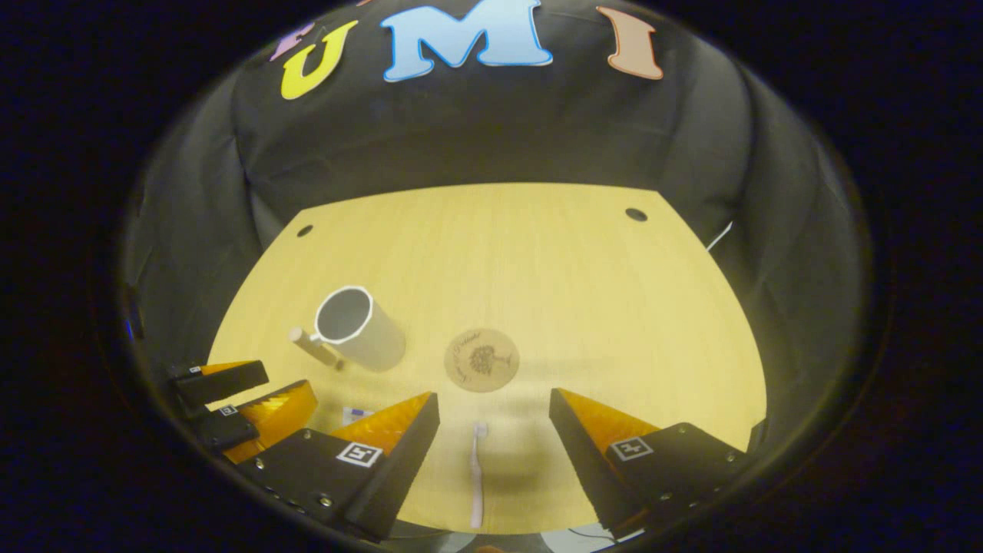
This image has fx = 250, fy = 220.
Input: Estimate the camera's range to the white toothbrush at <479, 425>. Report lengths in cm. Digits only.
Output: 21.6
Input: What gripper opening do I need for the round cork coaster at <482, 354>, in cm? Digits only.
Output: 7.9
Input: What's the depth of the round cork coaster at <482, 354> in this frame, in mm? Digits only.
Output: 265
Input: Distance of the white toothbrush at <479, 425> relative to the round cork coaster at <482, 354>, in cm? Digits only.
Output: 8.6
